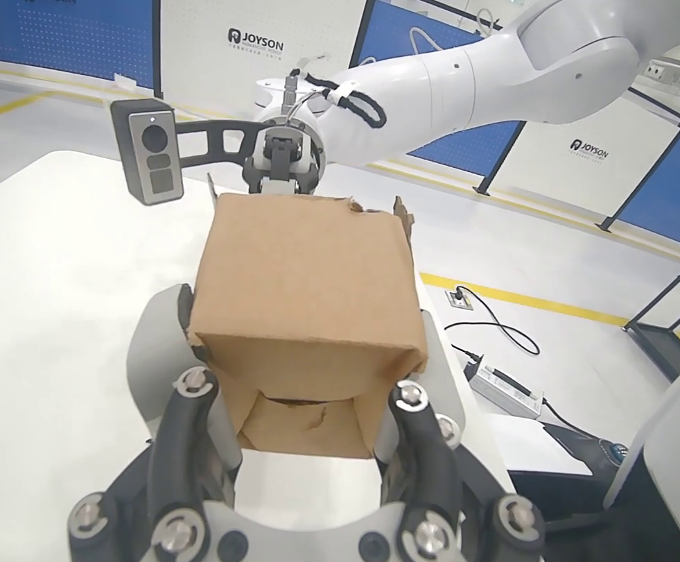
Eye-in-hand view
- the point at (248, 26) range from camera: 240.6 centimetres.
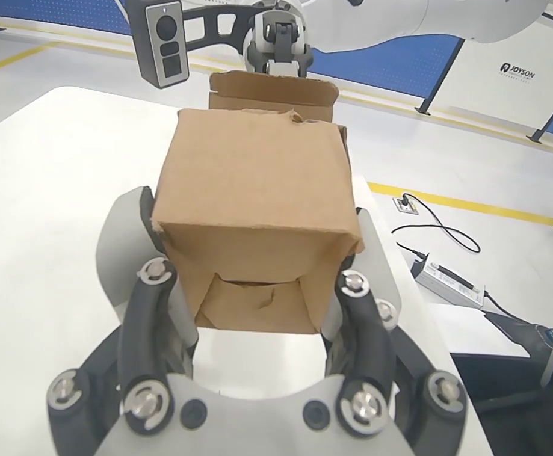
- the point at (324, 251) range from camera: 10.2 centimetres.
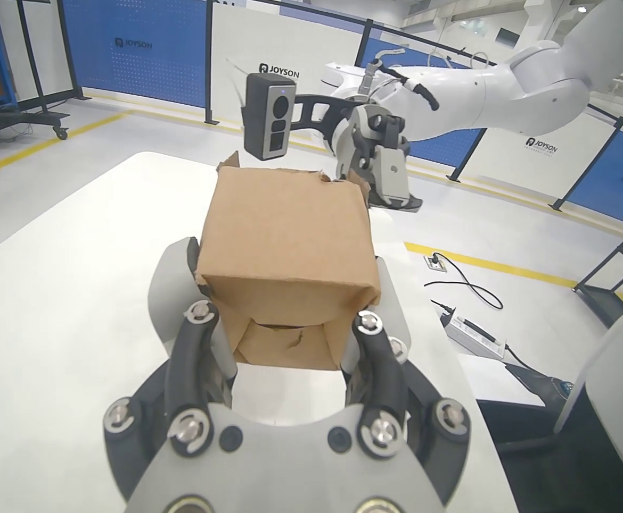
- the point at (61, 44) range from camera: 213.8 centimetres.
